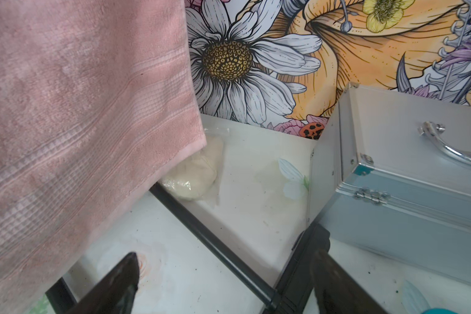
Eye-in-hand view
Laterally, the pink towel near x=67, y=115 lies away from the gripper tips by 11.5 centimetres to the left.
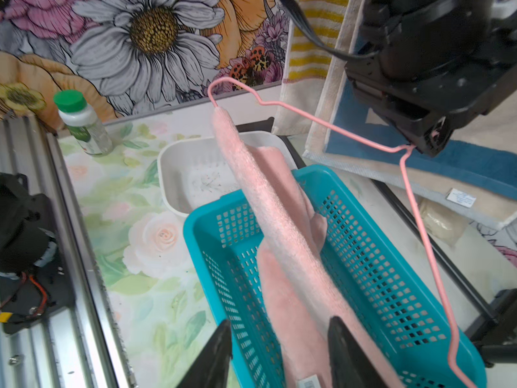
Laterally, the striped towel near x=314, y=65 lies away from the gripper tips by 5.2 centimetres to the right.
